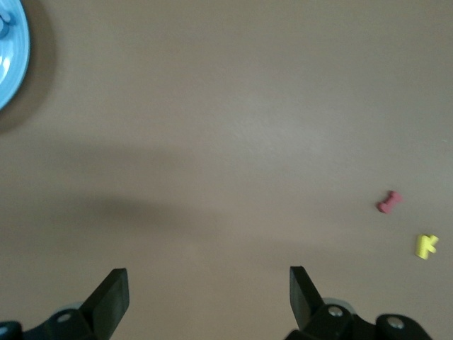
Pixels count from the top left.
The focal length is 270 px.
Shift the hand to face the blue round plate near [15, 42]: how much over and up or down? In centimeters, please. Adjust 20.6 cm left and 17.6 cm up.
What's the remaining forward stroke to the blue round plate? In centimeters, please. Around 13.7 cm forward.
